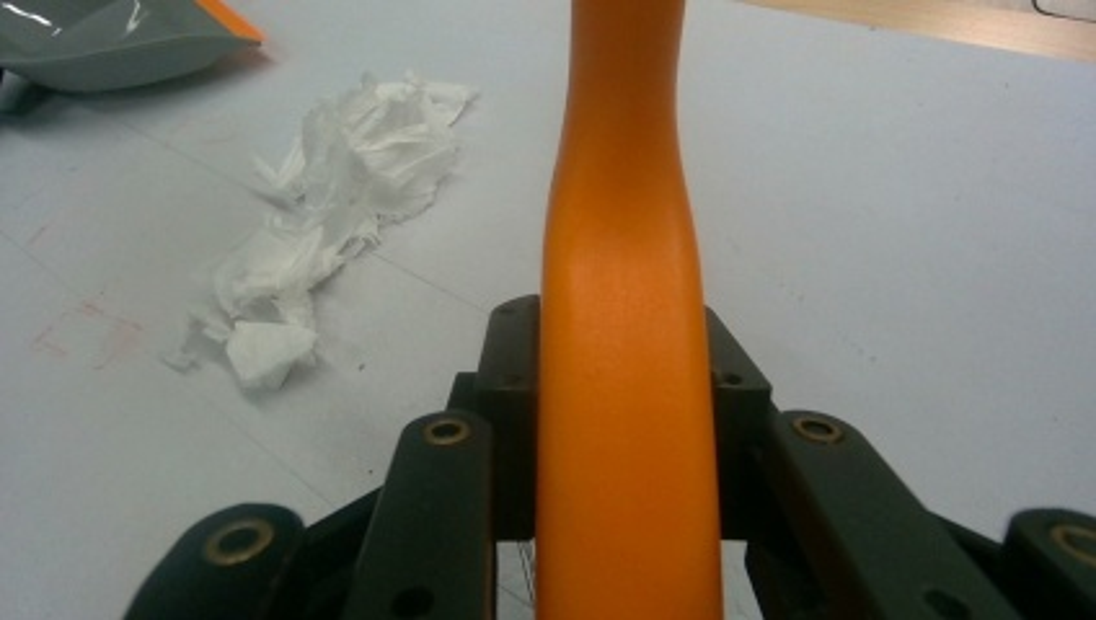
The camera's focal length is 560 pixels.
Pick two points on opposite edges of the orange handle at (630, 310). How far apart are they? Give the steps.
Real size ≈ 2.3 cm
Edges: (544, 310), (701, 310)
Size in pixels = 701 − 544 = 157 px
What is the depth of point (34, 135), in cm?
34.7
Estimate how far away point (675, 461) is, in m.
0.070
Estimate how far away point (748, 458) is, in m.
0.078
